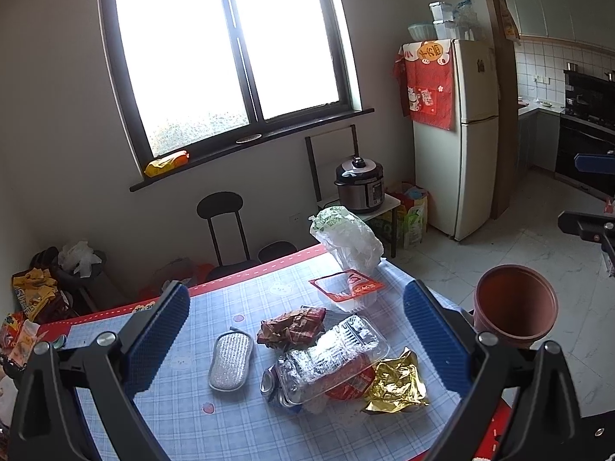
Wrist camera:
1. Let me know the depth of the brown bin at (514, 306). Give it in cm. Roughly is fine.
56
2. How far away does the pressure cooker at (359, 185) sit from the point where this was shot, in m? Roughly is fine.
1.40
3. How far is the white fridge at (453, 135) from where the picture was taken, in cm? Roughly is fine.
140
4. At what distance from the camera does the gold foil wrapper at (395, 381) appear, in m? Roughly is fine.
0.38
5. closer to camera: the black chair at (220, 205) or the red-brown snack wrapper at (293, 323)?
red-brown snack wrapper
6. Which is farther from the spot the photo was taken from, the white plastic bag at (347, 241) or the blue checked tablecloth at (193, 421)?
white plastic bag
